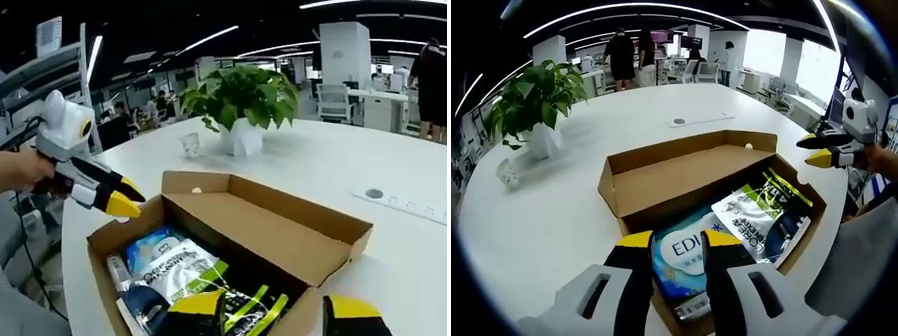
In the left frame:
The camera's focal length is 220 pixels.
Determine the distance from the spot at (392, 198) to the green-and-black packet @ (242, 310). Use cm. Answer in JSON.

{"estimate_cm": 38.9}

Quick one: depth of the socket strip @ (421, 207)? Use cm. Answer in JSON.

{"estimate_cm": 30.2}

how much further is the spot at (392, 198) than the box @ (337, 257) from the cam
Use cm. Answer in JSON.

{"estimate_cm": 14.7}

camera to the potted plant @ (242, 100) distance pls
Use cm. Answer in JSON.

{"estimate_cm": 62.6}

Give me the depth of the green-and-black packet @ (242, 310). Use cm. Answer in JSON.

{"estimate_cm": 16.7}

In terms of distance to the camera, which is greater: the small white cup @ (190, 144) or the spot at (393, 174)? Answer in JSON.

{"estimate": "small white cup @ (190, 144)"}

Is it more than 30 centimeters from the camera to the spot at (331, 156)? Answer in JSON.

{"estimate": true}

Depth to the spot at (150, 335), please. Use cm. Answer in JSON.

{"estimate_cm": 15.3}

